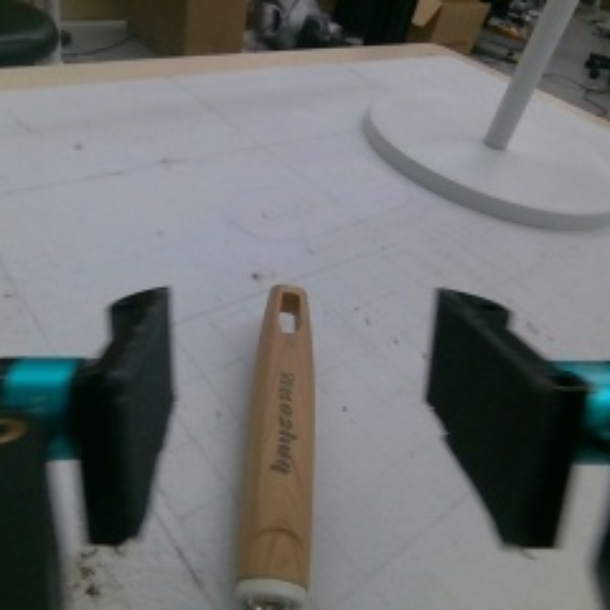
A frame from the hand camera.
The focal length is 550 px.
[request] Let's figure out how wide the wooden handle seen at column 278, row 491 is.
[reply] roughly 2.1 centimeters
